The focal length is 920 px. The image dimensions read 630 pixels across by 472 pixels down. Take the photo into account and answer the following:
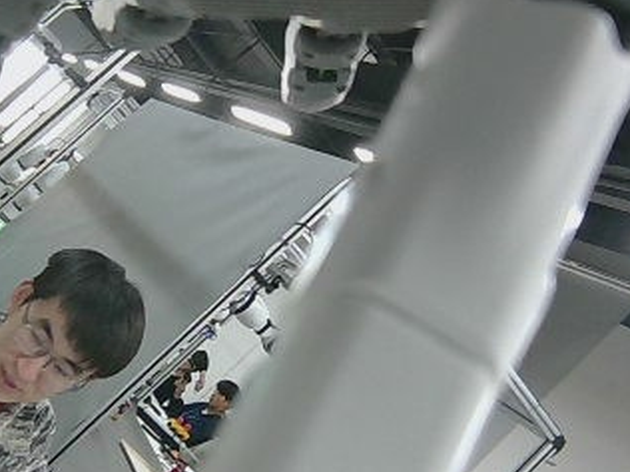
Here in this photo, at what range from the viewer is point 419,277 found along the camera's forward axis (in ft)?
0.239

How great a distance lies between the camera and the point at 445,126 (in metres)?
0.075

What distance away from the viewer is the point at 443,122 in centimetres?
7.5

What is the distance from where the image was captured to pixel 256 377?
0.250ft

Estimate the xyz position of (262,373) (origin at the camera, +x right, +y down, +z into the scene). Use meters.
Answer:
(-0.004, 0.011, 0.076)

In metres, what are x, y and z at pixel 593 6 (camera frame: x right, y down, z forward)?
(0.022, -0.018, 0.075)

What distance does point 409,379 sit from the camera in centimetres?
7.2

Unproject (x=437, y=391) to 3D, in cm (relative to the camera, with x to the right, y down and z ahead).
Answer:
(0.9, 1.2, 7.2)

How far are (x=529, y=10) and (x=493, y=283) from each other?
0.072 ft

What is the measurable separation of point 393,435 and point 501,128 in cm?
2.5

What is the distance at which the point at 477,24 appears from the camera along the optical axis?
76 mm

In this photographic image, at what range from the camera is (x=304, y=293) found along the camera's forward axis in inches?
3.02

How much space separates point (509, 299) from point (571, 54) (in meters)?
0.020

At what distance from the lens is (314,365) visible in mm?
72

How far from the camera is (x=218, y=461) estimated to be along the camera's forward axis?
74 millimetres

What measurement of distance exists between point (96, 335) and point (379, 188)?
4.388ft
